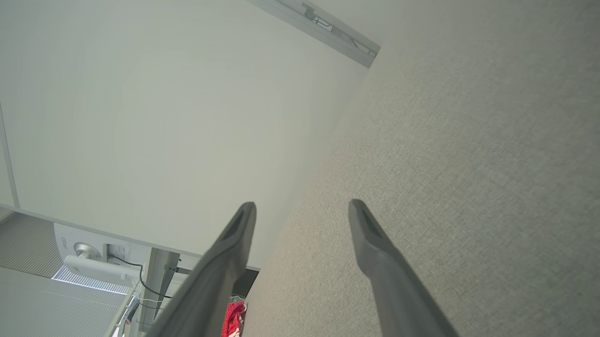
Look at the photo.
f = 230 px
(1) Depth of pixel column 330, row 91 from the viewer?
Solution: 71.9 cm
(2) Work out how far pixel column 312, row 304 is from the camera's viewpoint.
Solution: 30.0 cm
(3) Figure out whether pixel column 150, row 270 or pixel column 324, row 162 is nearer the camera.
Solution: pixel column 324, row 162
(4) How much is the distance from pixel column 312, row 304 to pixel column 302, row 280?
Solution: 5.0 cm
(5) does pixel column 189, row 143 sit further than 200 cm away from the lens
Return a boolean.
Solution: false
